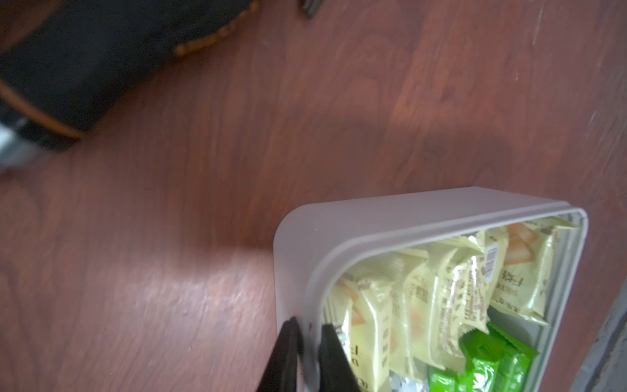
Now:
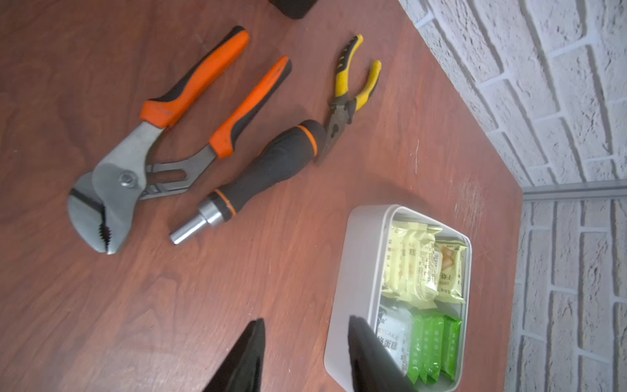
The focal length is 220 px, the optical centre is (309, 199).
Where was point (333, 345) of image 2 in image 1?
hidden
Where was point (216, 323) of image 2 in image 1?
[111, 333]
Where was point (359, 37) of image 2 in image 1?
out of view
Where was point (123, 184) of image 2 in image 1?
out of view
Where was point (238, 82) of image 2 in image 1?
out of view
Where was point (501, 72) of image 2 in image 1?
out of view
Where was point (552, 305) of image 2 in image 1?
out of view
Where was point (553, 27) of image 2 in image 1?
out of view
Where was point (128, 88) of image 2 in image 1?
out of view
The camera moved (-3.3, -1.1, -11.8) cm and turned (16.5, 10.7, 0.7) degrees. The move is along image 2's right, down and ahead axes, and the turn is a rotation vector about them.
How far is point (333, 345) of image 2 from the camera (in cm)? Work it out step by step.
In image 1: hidden, so can't triangulate
Depth: about 23.3 cm
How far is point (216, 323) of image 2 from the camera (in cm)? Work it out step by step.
In image 1: (111, 333)
Lens distortion: small, but non-square pixels can throw off triangulation
Depth: about 18.2 cm
